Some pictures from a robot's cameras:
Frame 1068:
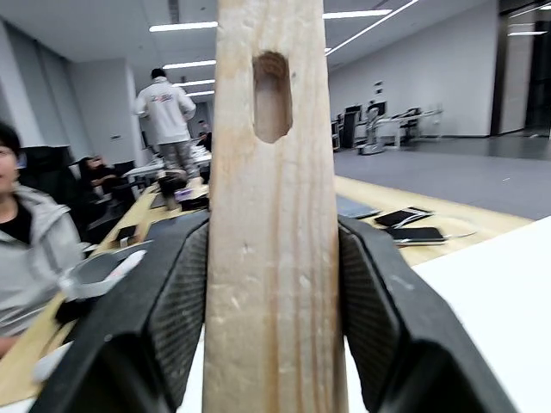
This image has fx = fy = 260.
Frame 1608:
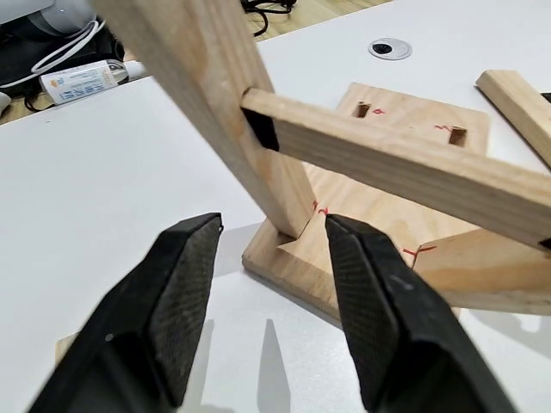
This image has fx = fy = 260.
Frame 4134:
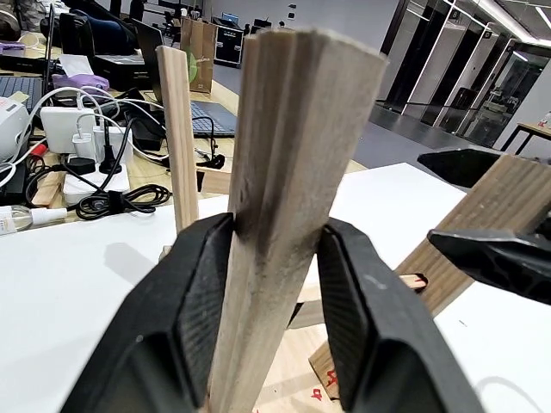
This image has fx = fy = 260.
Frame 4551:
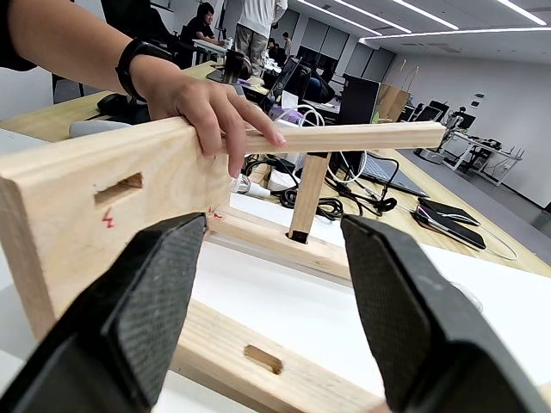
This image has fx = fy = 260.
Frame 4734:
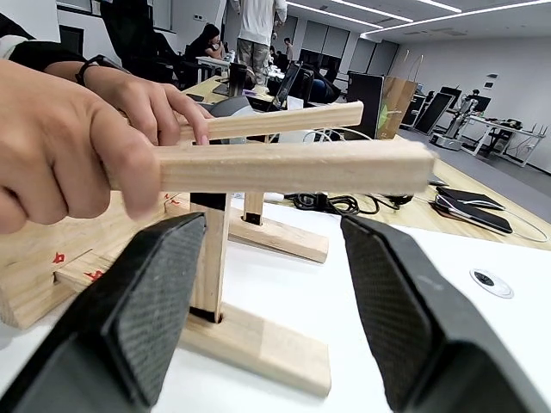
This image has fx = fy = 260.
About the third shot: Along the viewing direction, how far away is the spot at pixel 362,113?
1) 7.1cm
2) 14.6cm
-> 1
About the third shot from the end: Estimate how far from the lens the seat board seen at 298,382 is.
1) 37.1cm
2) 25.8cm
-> 2
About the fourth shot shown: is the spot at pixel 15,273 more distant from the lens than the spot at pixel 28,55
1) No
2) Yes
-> 1
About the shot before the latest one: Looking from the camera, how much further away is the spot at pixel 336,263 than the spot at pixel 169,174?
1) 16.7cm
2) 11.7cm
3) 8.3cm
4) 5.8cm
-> 2
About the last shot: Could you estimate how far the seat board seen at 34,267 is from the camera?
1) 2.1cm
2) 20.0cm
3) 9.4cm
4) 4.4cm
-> 2
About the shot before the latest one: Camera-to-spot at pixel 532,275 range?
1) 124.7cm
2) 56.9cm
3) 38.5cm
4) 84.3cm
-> 2
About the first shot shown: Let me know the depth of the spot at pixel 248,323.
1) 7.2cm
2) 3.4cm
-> 1
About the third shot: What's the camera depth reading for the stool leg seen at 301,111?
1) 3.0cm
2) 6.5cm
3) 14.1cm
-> 2
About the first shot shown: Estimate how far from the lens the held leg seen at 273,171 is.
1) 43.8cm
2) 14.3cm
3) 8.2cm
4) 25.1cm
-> 3
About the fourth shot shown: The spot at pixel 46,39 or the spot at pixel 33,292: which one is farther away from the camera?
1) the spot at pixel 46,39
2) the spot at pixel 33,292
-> 1
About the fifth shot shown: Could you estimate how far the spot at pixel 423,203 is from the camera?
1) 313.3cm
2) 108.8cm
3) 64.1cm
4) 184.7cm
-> 3
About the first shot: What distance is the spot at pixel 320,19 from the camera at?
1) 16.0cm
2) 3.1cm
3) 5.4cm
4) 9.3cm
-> 4
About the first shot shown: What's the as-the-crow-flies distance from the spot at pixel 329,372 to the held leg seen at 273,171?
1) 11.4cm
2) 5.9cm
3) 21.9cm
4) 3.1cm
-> 2
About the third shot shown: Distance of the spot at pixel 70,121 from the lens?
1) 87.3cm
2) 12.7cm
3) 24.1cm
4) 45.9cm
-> 4
